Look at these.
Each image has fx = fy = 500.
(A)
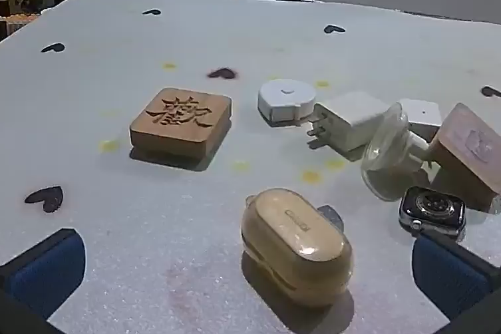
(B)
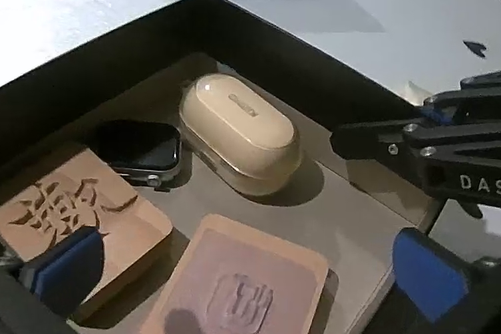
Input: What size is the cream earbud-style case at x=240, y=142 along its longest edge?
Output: About 7.3 cm.
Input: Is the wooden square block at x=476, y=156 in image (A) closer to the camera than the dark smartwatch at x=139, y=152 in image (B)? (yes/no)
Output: No.
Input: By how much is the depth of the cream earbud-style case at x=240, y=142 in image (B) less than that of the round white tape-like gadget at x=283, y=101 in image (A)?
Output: 18.5 cm.
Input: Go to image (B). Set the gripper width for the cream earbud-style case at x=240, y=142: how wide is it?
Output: About 4.3 cm.
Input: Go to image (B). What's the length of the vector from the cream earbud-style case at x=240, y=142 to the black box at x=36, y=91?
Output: About 10.0 cm.
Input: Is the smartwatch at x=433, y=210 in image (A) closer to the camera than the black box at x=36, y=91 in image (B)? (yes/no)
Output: No.
